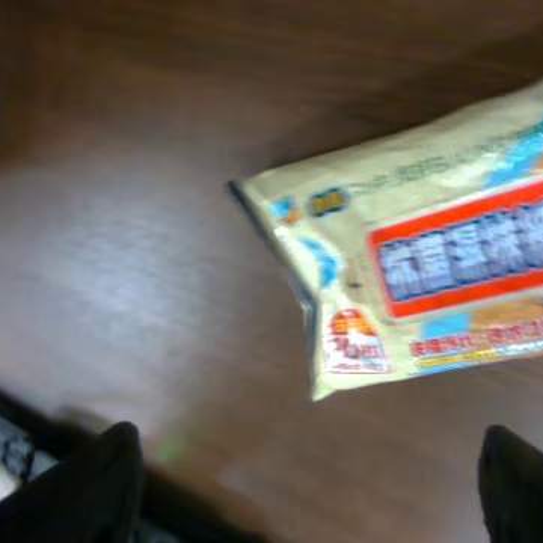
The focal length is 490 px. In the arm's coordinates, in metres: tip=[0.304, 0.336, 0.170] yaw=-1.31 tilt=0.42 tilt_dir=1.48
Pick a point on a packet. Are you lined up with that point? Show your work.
Packet: pixel (542, 227)
Spot straight below the gripper: (431, 265)
Gap right in the picture: about 0.044 m
Gap up in the picture: about 0.020 m
Picture right, in the arm's axes = (cos(yaw), sin(yaw)) = (cos(-1.31), sin(-1.31)) = (0.258, -0.966)
Picture up, in the arm's axes = (-sin(yaw), cos(yaw)) = (0.966, 0.258)
Move = gap right * picture right + gap up * picture up = 0.044 * (0.258, -0.966) + 0.020 * (0.966, 0.258) = (0.031, -0.037) m
New position = tip + move = (0.304, 0.336) + (0.031, -0.037) = (0.335, 0.299) m
Length of the move = sqrt(0.031^2 + (-0.037)^2) = 0.048 m
Lined up (within 0.02 m)? 0.048 >= 0.02, so no
